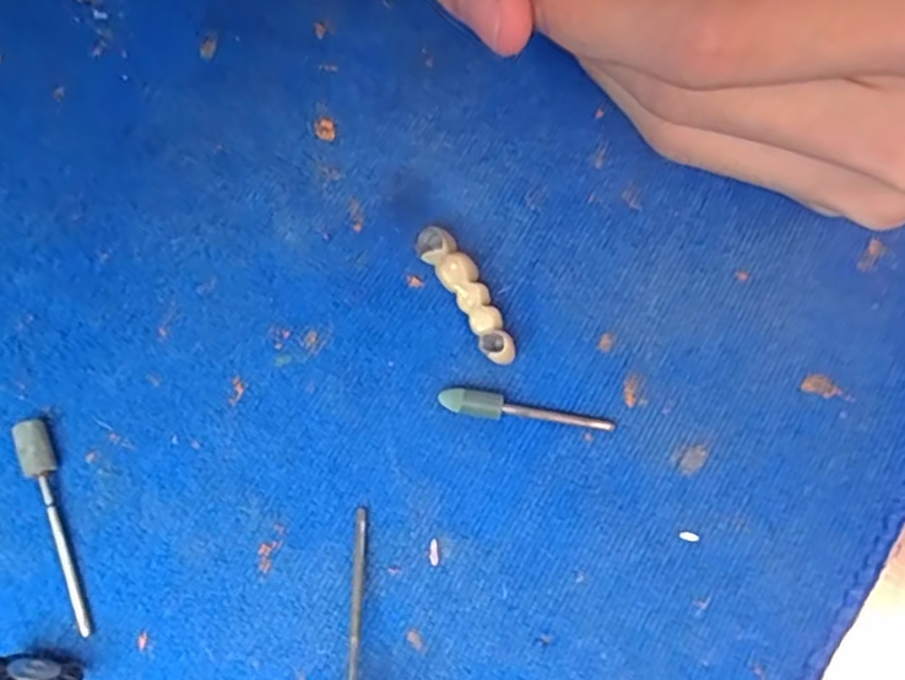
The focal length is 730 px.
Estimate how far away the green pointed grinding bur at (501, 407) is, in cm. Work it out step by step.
Edges: (437, 397), (615, 423)
Physical size ≈ 4.2 cm
Size in pixels = √((615 - 437)² + (423 - 397)²) = 180 px
Distance from the camera = focal length · physical size / size in pixels = 730 · 4.2 / 180 = 17.0 cm
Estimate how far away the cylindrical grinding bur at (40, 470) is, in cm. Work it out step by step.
Edges: (26, 419), (87, 637)
Physical size ≈ 5.0 cm
Size in pixels = √((87 - 26)² + (637 - 419)²) = 226 px
Distance from the camera = focal length · physical size / size in pixels = 730 · 5.0 / 226 = 16.2 cm
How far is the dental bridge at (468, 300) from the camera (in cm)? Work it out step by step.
Edges: (426, 227), (513, 361)
Physical size ≈ 3.9 cm
Size in pixels = √((513 - 426)² + (361 - 227)²) = 160 px
Distance from the camera = focal length · physical size / size in pixels = 730 · 3.9 / 160 = 17.8 cm
